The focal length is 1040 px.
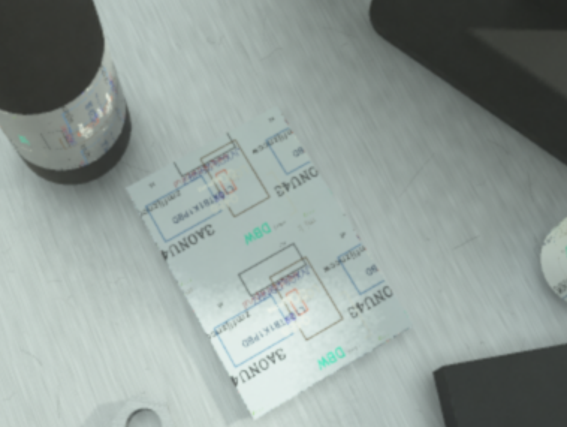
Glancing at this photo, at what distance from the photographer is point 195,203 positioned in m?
0.746

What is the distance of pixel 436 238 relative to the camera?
2.498ft

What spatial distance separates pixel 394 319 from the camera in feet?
2.398

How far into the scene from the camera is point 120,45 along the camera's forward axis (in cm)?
79.0

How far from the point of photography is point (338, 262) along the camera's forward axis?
73.9cm

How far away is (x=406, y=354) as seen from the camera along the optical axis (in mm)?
741

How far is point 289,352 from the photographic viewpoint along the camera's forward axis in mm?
723

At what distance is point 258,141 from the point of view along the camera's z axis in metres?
0.759

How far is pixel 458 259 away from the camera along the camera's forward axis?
758 mm
